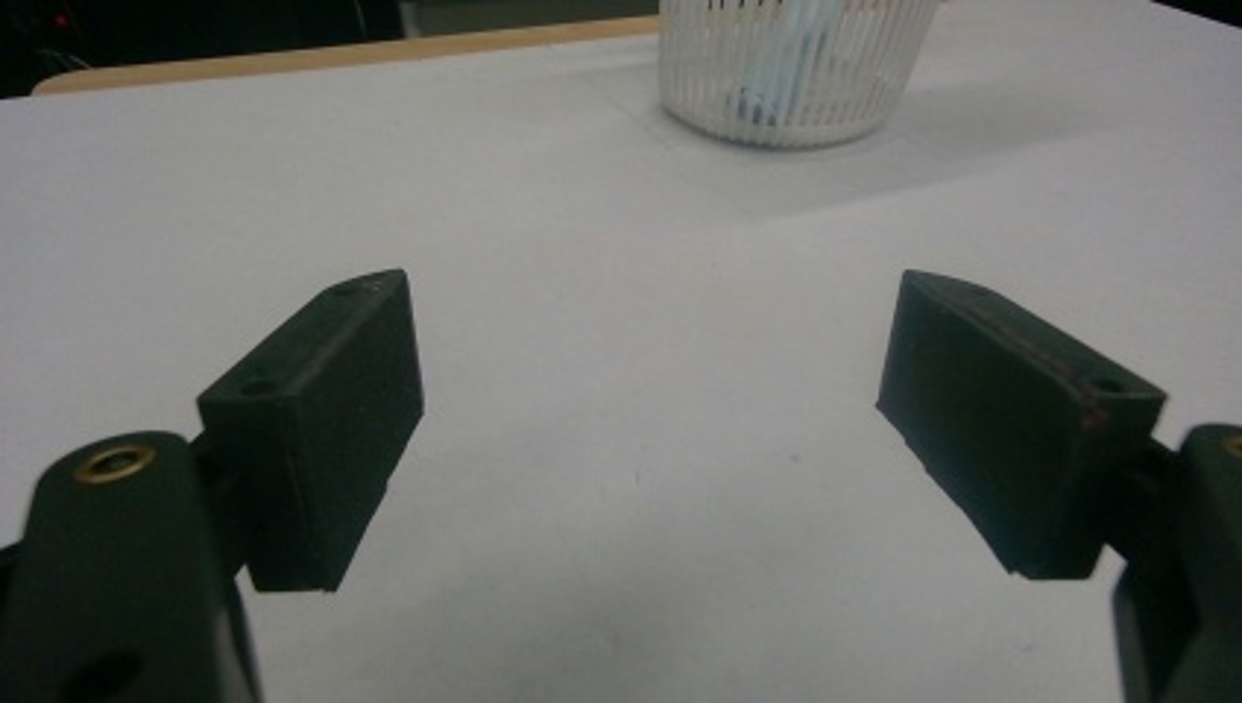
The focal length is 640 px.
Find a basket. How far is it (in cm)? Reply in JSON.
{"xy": [801, 74], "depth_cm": 27.1}
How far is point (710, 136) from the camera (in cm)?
30.8
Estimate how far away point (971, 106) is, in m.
0.355
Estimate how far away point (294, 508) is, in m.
0.072
